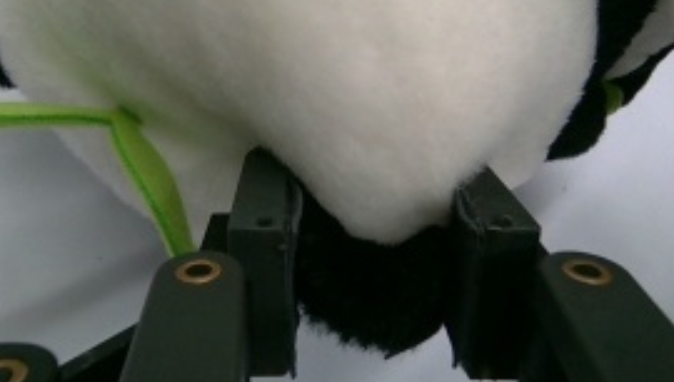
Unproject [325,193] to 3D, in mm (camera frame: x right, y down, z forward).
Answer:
(-2, 0, 90)

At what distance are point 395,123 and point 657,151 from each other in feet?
1.053

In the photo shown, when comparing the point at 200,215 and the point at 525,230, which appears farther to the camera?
the point at 200,215

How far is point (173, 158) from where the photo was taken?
11.2 cm

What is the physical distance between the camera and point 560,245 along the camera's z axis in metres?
0.255

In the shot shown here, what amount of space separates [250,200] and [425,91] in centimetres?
3.1

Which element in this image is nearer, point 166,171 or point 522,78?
point 522,78

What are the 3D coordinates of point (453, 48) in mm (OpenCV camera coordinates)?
(17, -22, 82)

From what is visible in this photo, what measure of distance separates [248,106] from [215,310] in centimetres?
3.8

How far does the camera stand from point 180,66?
0.089 m

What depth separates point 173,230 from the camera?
0.383 feet

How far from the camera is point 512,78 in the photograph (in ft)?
0.294

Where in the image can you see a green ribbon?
(138, 158)

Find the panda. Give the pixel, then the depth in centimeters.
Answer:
[370,290], 8.9 centimeters

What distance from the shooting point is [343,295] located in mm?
90

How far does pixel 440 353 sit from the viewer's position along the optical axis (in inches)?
7.77

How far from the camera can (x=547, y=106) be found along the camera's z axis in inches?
3.92

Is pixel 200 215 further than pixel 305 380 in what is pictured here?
No

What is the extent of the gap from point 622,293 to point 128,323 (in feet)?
0.422
